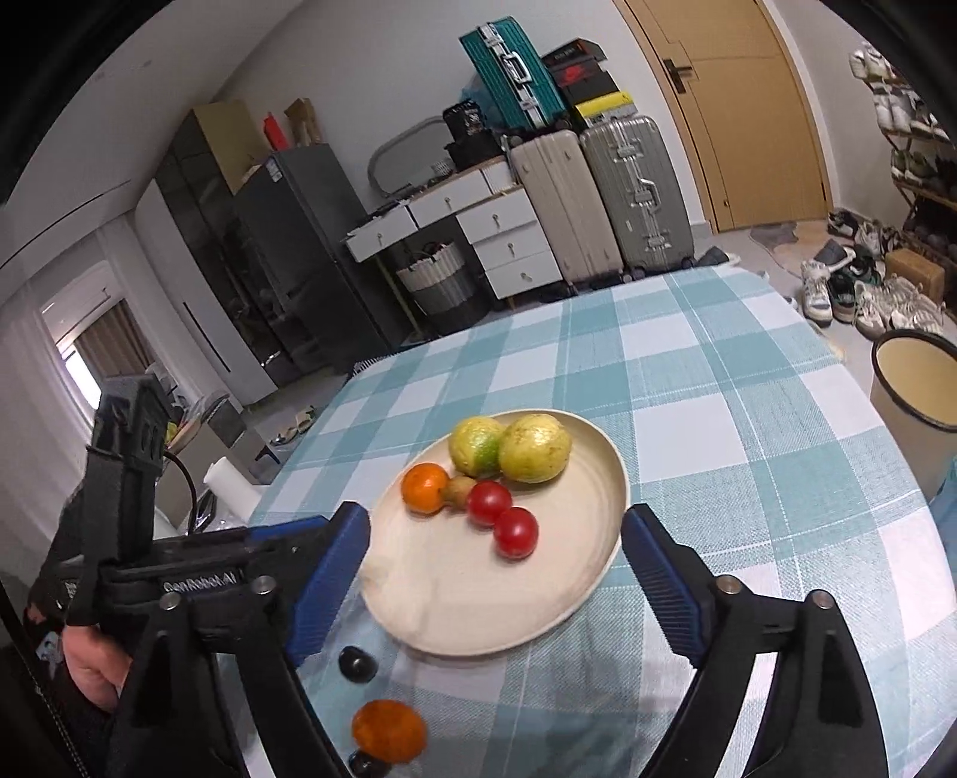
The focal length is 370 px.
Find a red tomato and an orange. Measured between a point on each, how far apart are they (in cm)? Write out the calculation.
Red tomato: at (516, 528), depth ≈ 20.8 cm
Orange: at (423, 485), depth ≈ 27.0 cm
Difference across the image ≈ 6.8 cm
Depth difference = 27.0 − 20.8 = 6.2 cm
Distance = √(difference across the image² + depth difference²) = √(6.8² + 6.2²) = 9.2 cm
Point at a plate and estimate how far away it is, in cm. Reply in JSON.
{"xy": [436, 584], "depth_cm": 22.9}
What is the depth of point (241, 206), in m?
1.57
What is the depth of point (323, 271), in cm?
179.1
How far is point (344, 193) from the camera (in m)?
1.82
